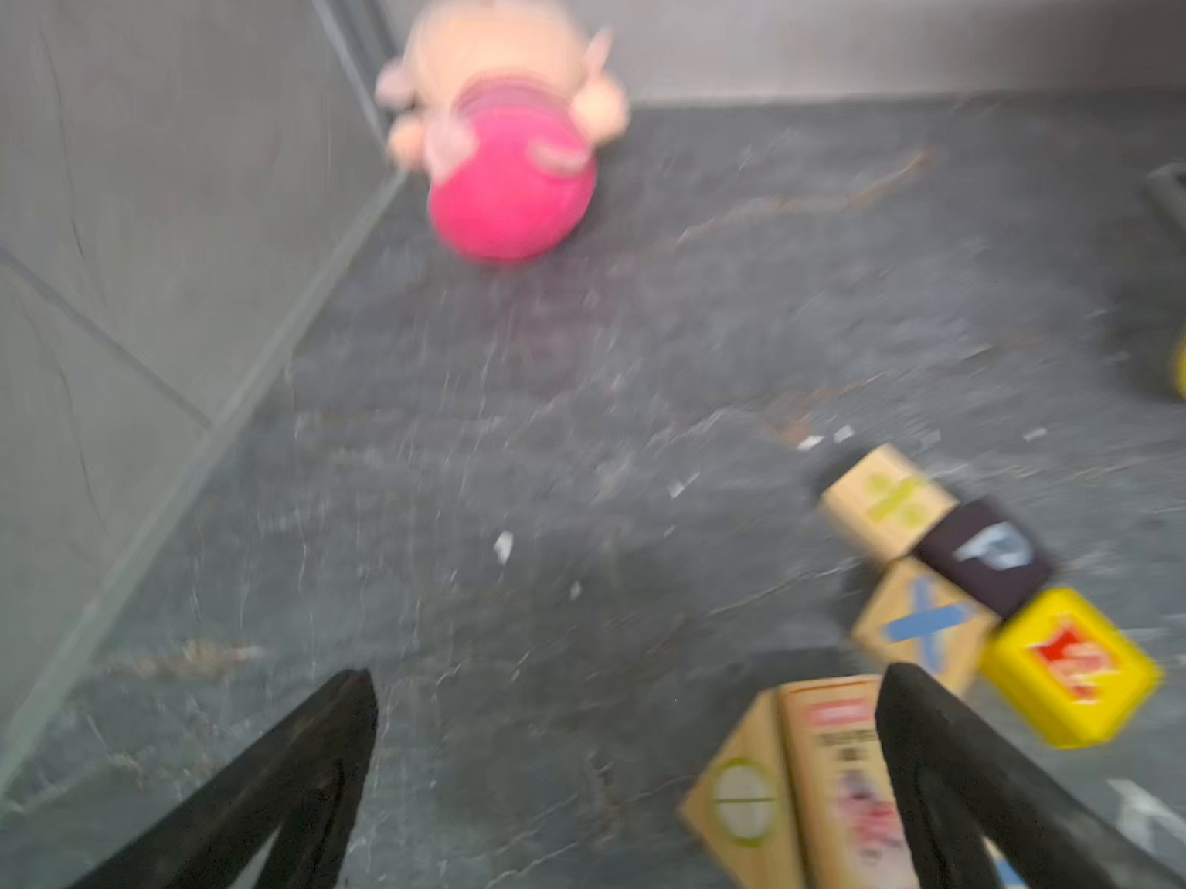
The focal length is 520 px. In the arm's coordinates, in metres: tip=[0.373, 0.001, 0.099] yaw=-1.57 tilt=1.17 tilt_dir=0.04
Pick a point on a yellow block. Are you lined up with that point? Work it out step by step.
Yellow block: at (882, 502)
Going straight down, the gripper lands at: (654, 773)
Error right in the picture ≈ 0.085 m
Error up in the picture ≈ 0.073 m
Picture right, in the arm's axes = (cos(yaw), sin(yaw)) = (cos(-1.57), sin(-1.57)) = (0.001, -1.000)
Picture up, in the arm's axes = (-sin(yaw), cos(yaw)) = (1.000, 0.001)
Move = error right * picture right + error up * picture up = 0.085 * (0.001, -1.000) + 0.073 * (1.000, 0.001) = (0.073, -0.085) m
New position = tip + move = (0.373, 0.001) + (0.073, -0.085) = (0.446, -0.084) m
Distance to move = sqrt(0.073^2 + (-0.085)^2) = 0.112 m
Lined up (within 0.02 m)? 0.112 >= 0.02, so no
